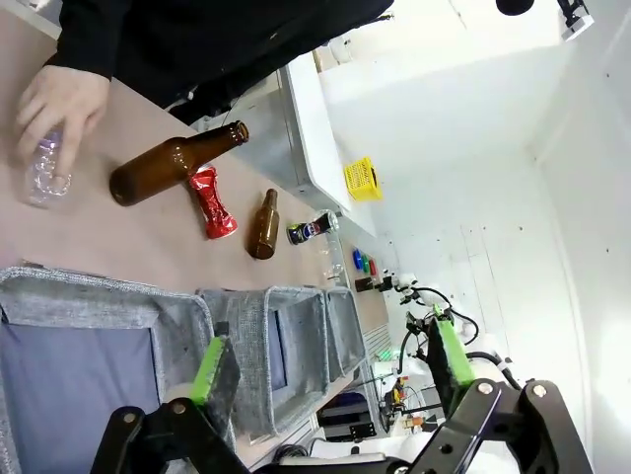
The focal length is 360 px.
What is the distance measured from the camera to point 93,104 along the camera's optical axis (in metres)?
0.29

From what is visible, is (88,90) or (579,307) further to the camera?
(579,307)

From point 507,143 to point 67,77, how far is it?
3.74m

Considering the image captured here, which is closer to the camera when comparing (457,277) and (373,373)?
(373,373)

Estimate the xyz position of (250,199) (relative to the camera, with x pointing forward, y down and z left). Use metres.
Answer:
(0.780, -0.093, 0.143)

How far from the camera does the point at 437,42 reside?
6.229 feet

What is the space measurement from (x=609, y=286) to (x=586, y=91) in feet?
5.29

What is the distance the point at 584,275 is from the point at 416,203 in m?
1.93

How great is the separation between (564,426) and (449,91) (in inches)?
100.15

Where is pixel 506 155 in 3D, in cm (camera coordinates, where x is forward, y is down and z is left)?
(342.5, -93.6, -206.5)

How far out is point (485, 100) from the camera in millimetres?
2352

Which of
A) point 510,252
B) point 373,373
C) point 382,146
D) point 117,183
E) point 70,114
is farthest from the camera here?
point 510,252

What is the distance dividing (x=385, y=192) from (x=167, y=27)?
3.61 metres

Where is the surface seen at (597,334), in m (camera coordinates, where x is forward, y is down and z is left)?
(2.603, 0.887, -2.724)

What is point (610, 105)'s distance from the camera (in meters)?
1.61

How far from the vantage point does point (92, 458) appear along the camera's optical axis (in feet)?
0.85

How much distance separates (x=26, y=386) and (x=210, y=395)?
266 mm

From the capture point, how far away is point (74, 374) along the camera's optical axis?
11.10 inches

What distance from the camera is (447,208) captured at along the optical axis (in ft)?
11.87

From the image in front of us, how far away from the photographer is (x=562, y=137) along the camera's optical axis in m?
2.48

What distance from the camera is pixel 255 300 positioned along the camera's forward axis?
47.4cm

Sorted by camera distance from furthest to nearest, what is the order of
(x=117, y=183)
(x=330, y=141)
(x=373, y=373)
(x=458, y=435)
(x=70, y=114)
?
1. (x=373, y=373)
2. (x=330, y=141)
3. (x=117, y=183)
4. (x=70, y=114)
5. (x=458, y=435)

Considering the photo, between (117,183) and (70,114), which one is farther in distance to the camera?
(117,183)
